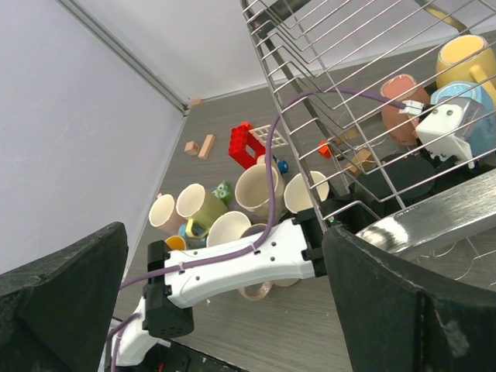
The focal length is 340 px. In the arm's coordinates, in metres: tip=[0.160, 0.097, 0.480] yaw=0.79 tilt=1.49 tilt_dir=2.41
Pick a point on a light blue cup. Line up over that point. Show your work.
Light blue cup: at (482, 139)
Spot straight below the gripper: (418, 358)
Offset right in the picture ≈ 0.159 m
Offset up in the picture ≈ 0.198 m
Picture right, in the arm's axes = (cos(yaw), sin(yaw)) = (cos(0.79), sin(0.79)) = (0.704, 0.710)
Picture up, in the arm's axes = (-sin(yaw), cos(yaw)) = (-0.710, 0.704)
Move = offset right × picture right + offset up × picture up = 0.159 × (0.704, 0.710) + 0.198 × (-0.710, 0.704) = (-0.029, 0.252) m
Target = tip + move = (0.160, 0.097) + (-0.029, 0.252) = (0.131, 0.349) m
Distance to move = √((-0.029)² + 0.252²) = 0.254 m
Already lined up (within 0.02 m)? 0.254 ≥ 0.02, so no
